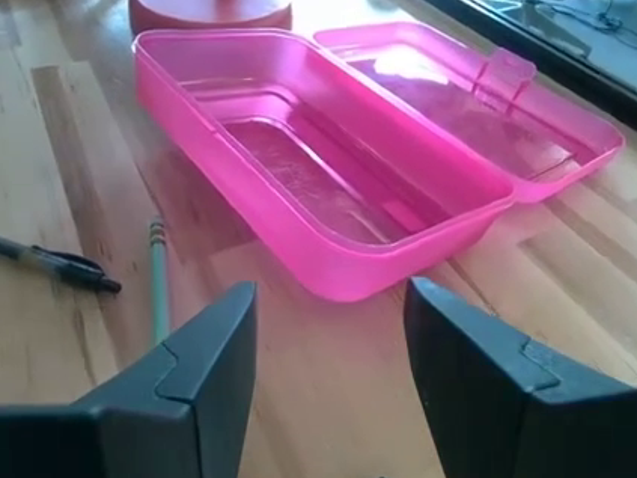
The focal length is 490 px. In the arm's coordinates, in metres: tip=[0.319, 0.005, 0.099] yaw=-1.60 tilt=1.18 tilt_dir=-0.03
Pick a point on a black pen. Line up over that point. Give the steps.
Black pen: pixel (71, 267)
Spot straight below the gripper: (309, 474)
Gap right in the picture ≈ -0.112 m
Gap up in the picture ≈ 0.085 m
Picture right, in the arm's axes = (cos(yaw), sin(yaw)) = (cos(-1.60), sin(-1.60)) = (-0.029, -1.000)
Picture up, in the arm's axes = (-sin(yaw), cos(yaw)) = (1.000, -0.029)
Move = gap right * picture right + gap up * picture up = -0.112 * (-0.029, -1.000) + 0.085 * (1.000, -0.029) = (0.088, 0.110) m
New position = tip + move = (0.319, 0.005) + (0.088, 0.110) = (0.407, 0.115) m
Distance to move = sqrt(0.088^2 + 0.110^2) = 0.141 m
Lined up already (within 0.02 m)? 0.141 >= 0.02, so no
